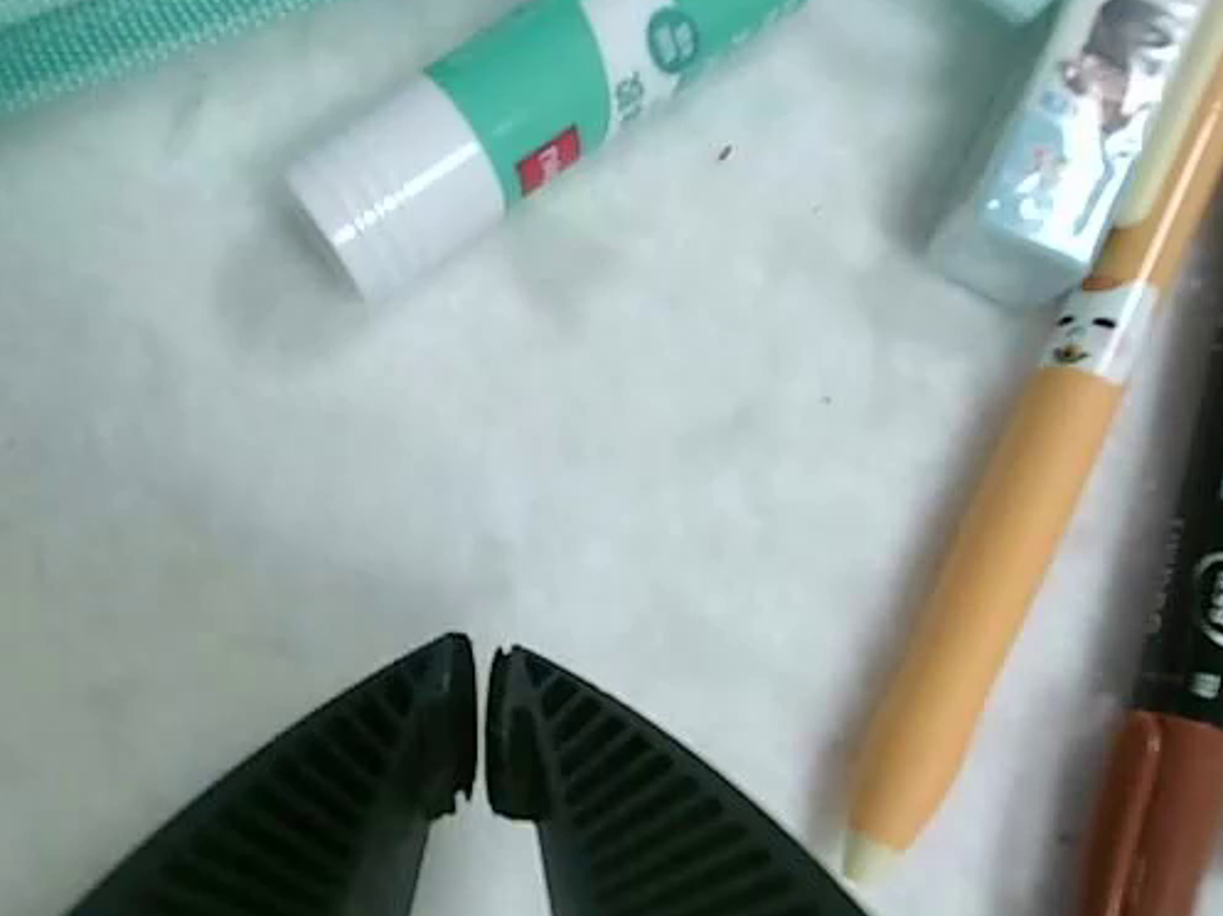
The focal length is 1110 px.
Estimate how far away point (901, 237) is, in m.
0.162
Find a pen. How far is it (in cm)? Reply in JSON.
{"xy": [1054, 441], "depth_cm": 15.3}
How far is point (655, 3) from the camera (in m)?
0.146
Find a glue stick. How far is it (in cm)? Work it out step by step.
Position in the image: (559, 82)
Endpoints: (514, 13), (606, 141)
Apparent size = √((606 − 514)² + (141 − 13)²) = 158 px
Actual size ≈ 2.0 cm
Depth = focal length × actual size / apparent size = 1110 × 2.0 / 158 = 14.1 cm
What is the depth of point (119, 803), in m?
0.150
